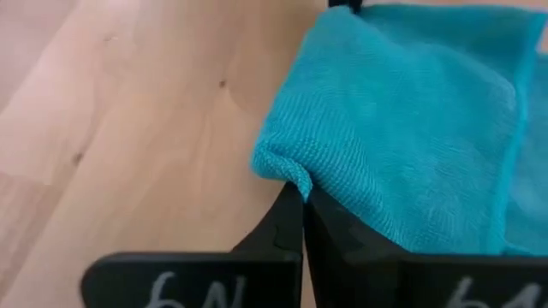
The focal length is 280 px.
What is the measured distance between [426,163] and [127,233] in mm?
139

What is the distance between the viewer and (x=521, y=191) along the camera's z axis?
5.27 inches

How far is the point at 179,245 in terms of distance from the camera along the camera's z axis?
0.390ft

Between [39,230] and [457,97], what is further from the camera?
[457,97]

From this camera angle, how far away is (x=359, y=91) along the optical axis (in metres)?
0.129

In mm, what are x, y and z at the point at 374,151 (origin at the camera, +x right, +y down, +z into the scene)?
(44, -1, 123)

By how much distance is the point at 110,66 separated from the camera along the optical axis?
0.148 metres

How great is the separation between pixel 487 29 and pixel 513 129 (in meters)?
0.058

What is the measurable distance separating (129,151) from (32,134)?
1.86 inches

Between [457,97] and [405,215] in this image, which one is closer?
[405,215]

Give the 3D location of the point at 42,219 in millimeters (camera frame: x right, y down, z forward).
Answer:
(-101, 28, 118)

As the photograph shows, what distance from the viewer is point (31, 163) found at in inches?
4.97

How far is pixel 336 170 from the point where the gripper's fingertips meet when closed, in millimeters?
18

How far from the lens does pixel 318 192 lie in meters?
0.096

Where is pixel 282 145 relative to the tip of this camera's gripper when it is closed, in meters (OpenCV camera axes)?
(-0.007, -0.022, 0.000)

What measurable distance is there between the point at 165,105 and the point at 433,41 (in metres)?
0.154

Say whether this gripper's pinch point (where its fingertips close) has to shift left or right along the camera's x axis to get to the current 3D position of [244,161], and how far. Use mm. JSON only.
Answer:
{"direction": "left", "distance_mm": 25}

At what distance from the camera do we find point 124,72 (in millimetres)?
147

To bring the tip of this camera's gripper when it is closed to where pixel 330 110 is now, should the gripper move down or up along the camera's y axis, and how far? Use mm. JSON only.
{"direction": "up", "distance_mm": 38}

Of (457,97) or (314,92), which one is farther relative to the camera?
(457,97)

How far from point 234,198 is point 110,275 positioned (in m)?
0.093

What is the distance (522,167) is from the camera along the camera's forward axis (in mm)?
138

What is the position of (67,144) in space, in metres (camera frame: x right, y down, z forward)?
(-0.100, -0.005, 0.131)

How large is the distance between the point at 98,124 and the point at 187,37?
0.069 meters

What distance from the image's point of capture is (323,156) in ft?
0.362
